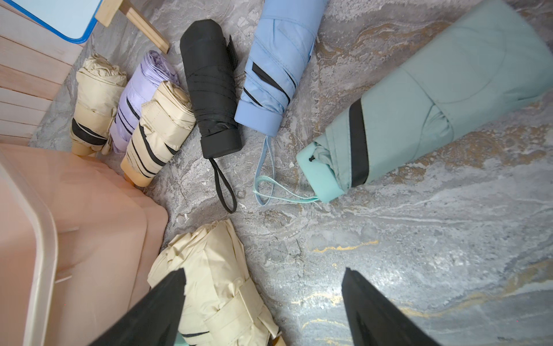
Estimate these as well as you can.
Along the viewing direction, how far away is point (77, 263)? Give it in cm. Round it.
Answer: 20 centimetres
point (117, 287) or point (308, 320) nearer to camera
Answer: point (308, 320)
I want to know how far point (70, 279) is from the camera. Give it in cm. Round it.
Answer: 20 centimetres
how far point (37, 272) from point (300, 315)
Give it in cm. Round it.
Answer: 25 centimetres
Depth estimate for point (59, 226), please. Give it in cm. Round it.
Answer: 19 centimetres
